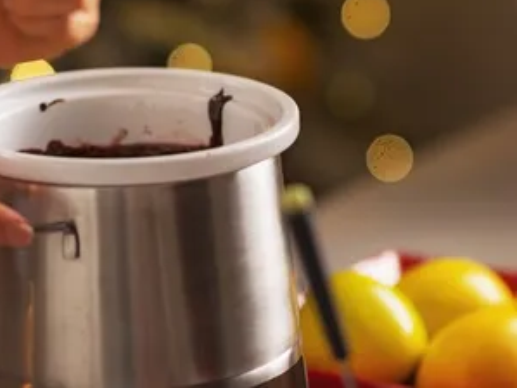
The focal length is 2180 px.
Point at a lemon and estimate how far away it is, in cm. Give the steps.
Pixel: (452, 290)
Endpoints: (403, 293), (507, 288)
Size in the image = sqrt((507 - 403)**2 + (293 - 288)**2) = 104 px
Physical size ~ 5.9 cm
Depth = focal length * physical size / size in the image = 2180 * 5.9 / 104 = 123.7 cm
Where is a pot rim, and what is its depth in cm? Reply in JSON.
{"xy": [118, 168], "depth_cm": 97.8}
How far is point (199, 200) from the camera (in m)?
0.99
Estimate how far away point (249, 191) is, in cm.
101.0
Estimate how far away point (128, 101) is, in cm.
114.4
